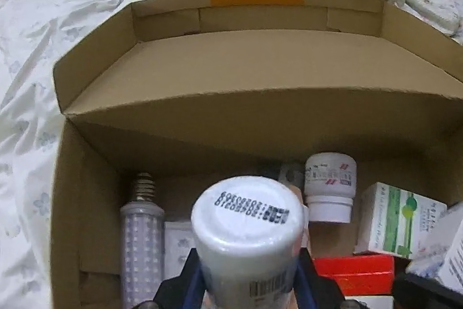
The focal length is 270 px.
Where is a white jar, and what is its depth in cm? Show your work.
Pixel: (329, 191)
Edge pixels: (329, 223), (331, 151)
Apparent span = √((331 − 329)² + (223 − 151)²) = 72 px
True span ≈ 4.9 cm
Depth = focal length × true span ÷ apparent span = 270 × 4.9 ÷ 72 = 18.4 cm
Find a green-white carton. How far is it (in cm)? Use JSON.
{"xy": [398, 222], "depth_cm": 18.3}
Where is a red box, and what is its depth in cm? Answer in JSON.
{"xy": [362, 273], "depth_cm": 15.6}
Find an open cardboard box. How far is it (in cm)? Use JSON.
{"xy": [336, 121], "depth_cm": 16.0}
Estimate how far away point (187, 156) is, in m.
0.181
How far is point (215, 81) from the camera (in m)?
0.137
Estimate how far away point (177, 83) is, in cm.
13.8
